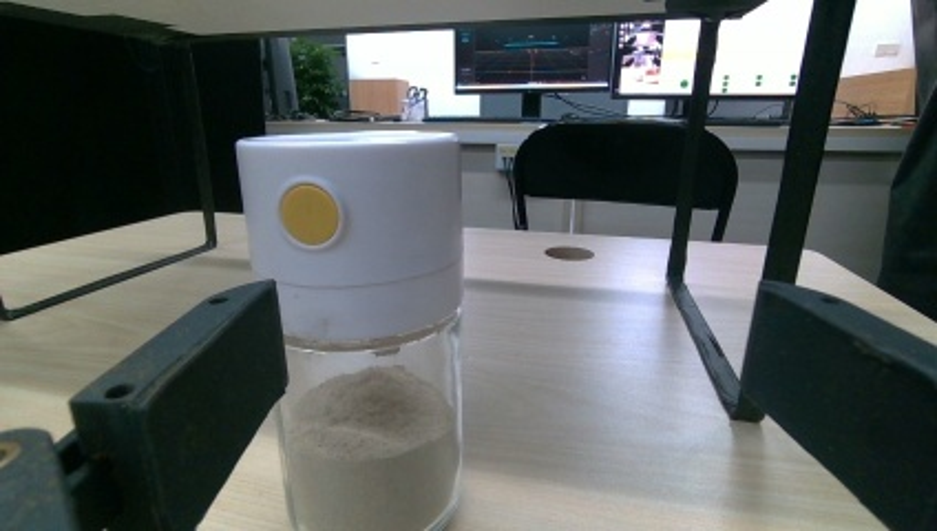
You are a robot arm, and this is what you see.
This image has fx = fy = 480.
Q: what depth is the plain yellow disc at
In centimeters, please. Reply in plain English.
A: Around 11.8 centimeters.
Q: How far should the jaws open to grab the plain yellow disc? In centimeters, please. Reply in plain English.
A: Approximately 1.5 centimeters.
